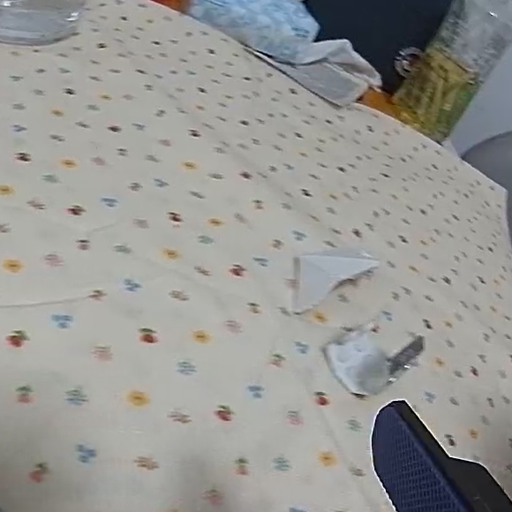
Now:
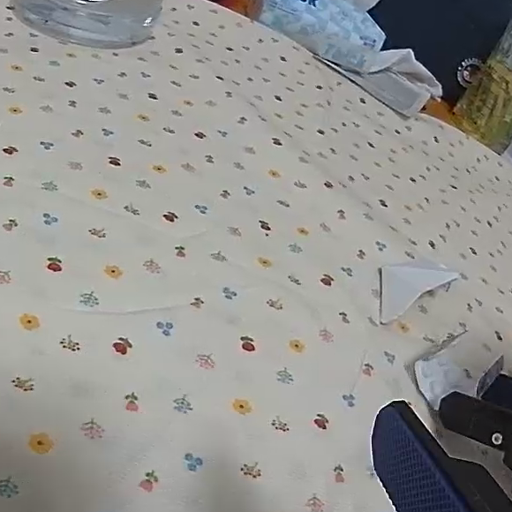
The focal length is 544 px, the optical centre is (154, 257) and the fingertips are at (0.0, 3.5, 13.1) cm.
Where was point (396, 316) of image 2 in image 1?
[311, 305]
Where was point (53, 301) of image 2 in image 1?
out of view
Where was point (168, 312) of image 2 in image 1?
[66, 304]
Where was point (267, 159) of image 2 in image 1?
[183, 151]
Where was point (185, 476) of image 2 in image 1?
[79, 468]
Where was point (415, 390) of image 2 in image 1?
[334, 380]
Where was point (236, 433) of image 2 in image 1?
[131, 425]
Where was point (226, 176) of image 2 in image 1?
[138, 168]
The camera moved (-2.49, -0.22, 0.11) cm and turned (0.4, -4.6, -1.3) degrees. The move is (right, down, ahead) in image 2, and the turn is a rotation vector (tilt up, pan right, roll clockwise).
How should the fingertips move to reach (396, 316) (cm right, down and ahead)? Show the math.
Match in image 1: (311, 305)
Lens distortion: too large to triangulate
Estimated depth ≈ 27.1 cm
Right of the camera ≈ 13.0 cm
Down from the camera ≈ 3.2 cm
Offset = (right, down, depth) − fingertips = (13.0, 3.2, 27.1) − (0.0, 3.5, 13.1) = (13.0, -0.3, 14.0) cm
If I closed now, would that point be between the fingertips? no
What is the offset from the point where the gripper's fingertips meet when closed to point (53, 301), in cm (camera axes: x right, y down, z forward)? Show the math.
Match in image 1: out of view, so can't triangulate
Estimated depth ≈ 21.3 cm
Right of the camera = (x − centre x) × depth / focal length = (53 − 154) × 21.3 / 544 = -4.0 cm
Down from the camera = (y − centre y) × depth / focal length = (301 − 257) × 21.3 / 544 = 1.7 cm
Offset = (right, down, depth) − fingertips = (-4.0, 1.7, 21.3) − (0.0, 3.5, 13.1) = (-4.0, -1.8, 8.2) cm
If I closed now, would that point be between the fingertips? no
